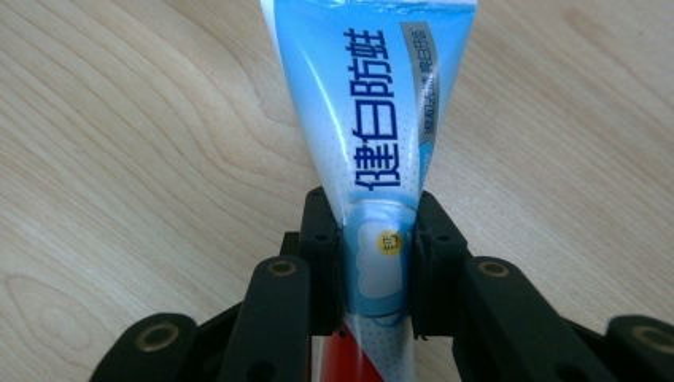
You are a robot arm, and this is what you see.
the toothpaste tube at (374,136) distance from viewpoint:
7.6 cm.
the toothpaste tube at (374,136) / the spot at (191,222) distance:
9.6 cm.
the spot at (207,269) behind the spot at (441,250) (depth):
6.6 cm.
